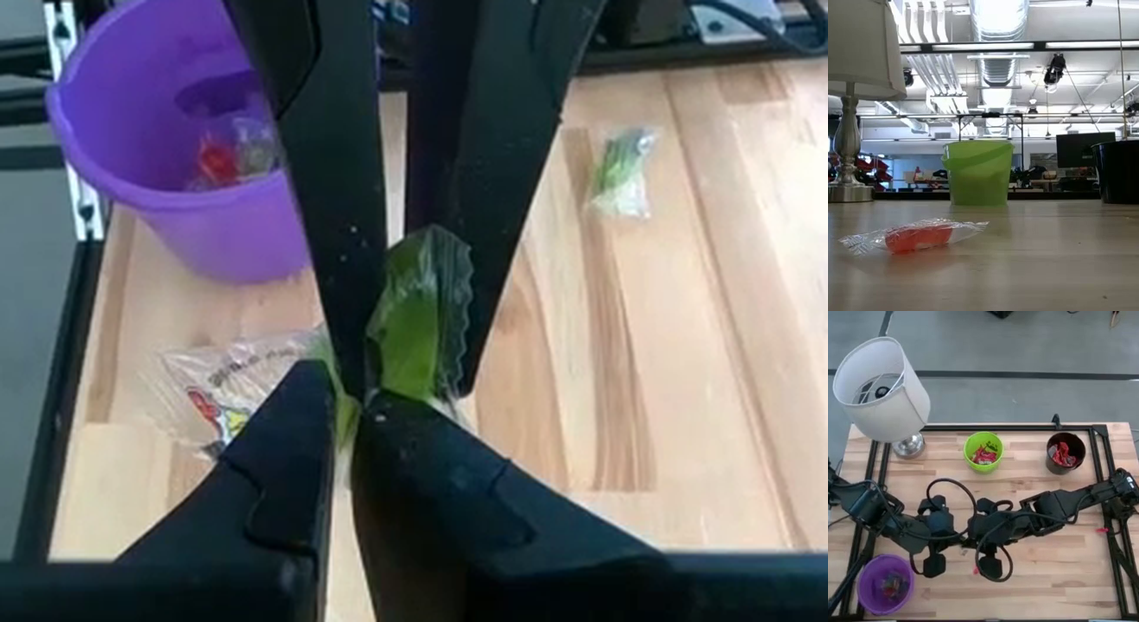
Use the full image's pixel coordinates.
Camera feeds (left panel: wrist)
Q: Compared with pixel (56, 213), is the purple cup near (198, 127) farther from the camera? Yes or no?
A: no
Q: Find the depth of pixel (565, 361). Write numbers in words.
A: forty-four centimetres
Q: From the camera, how far is pixel (227, 109)? Write numbers in words.
A: forty-eight centimetres
Q: camera to pixel (668, 500) distance pls
Write numbers in words.
A: forty-one centimetres
Q: Kindly provide the distance between pixel (565, 361) and the purple cup near (198, 127). Write numbers in words.
A: twenty-six centimetres
